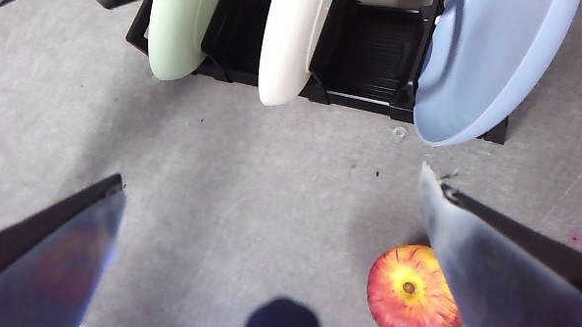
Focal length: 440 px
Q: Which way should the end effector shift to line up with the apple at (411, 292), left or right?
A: Right
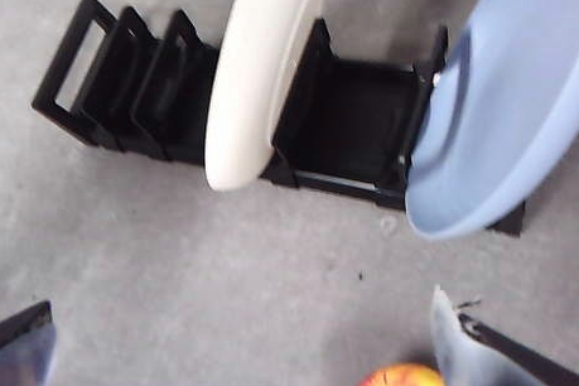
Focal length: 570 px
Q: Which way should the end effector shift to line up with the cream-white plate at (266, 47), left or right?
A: Right
